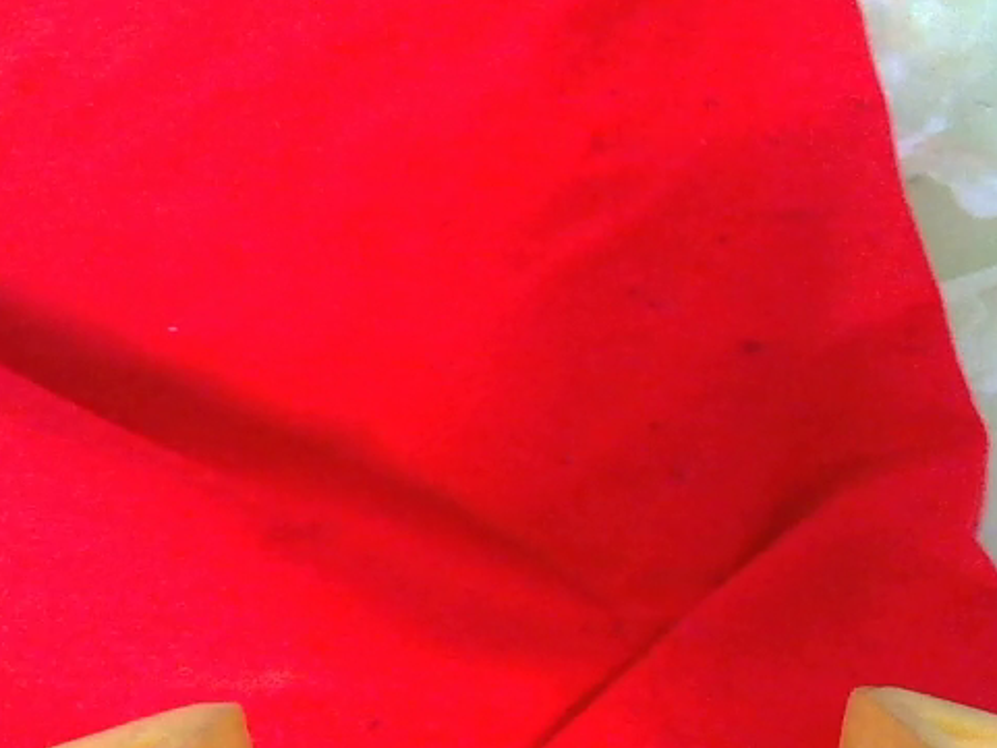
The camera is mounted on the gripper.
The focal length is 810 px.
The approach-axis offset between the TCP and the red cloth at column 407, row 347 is 0.101 m.
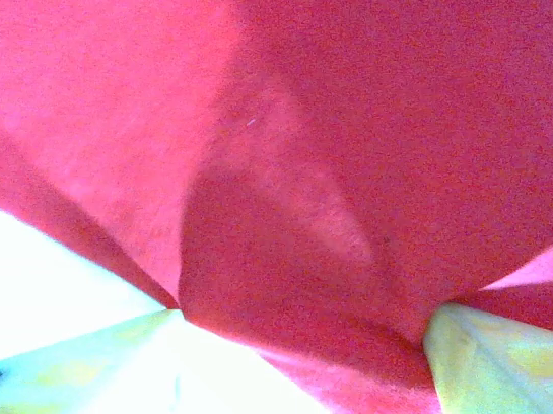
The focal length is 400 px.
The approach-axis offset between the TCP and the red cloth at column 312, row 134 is 0.014 m.
